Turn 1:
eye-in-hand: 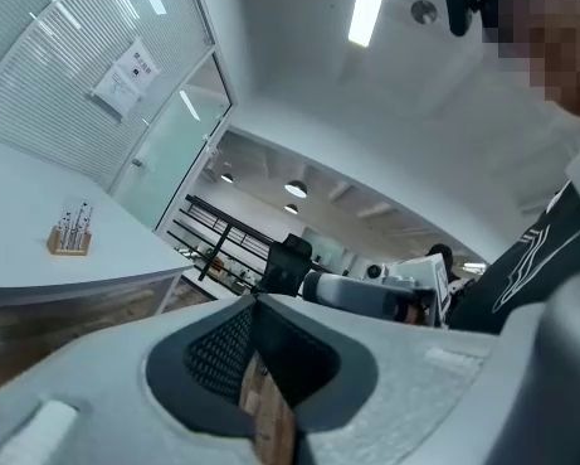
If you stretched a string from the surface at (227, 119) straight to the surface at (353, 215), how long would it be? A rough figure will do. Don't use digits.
Fourteen feet.

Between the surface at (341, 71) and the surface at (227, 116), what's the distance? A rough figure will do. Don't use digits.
Six feet.

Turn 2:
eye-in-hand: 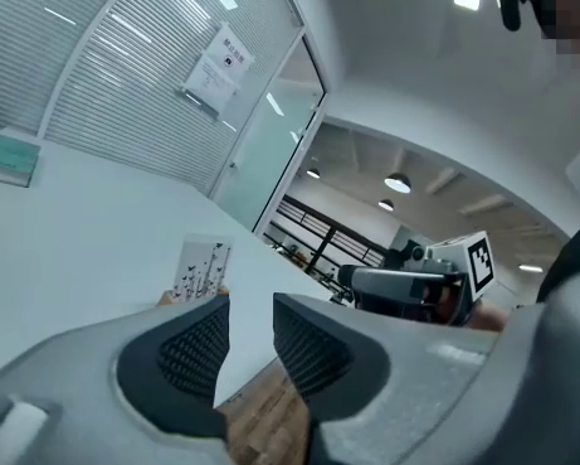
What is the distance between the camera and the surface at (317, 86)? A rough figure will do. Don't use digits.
Six feet.

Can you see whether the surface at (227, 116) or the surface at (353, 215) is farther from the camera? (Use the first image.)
The surface at (353, 215).

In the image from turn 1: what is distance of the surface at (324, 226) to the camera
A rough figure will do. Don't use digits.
Eighteen feet.

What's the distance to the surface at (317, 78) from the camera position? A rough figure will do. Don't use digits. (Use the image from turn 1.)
Eight feet.

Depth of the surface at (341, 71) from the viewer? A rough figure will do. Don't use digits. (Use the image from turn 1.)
Seven feet.

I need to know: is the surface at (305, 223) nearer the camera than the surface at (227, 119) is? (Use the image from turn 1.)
No.

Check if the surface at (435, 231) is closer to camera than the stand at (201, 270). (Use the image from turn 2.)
No.

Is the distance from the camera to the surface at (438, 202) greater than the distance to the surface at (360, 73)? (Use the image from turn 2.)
Yes.

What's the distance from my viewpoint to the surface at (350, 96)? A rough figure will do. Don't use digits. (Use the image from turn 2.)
Seven feet.

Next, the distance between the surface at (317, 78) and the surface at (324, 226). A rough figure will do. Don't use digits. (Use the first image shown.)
Thirteen feet.

